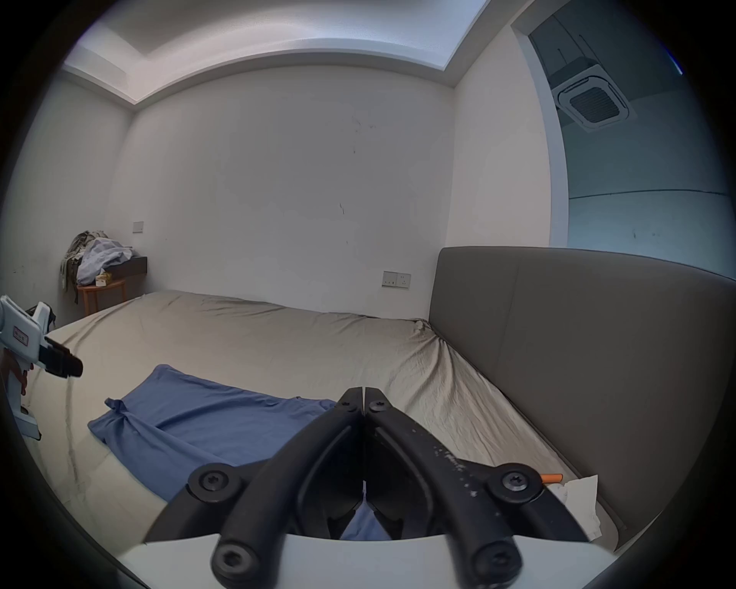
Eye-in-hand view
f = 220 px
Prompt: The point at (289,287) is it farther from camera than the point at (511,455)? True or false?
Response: true

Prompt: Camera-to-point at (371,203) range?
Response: 49 inches

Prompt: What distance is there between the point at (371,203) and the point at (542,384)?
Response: 49 inches

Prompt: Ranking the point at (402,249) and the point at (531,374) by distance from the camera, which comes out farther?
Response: the point at (402,249)

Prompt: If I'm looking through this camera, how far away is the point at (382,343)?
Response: 39 inches

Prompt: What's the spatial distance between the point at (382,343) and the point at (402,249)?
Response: 25 inches

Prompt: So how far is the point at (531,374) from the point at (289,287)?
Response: 51 inches

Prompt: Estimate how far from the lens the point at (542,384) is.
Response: 17 inches

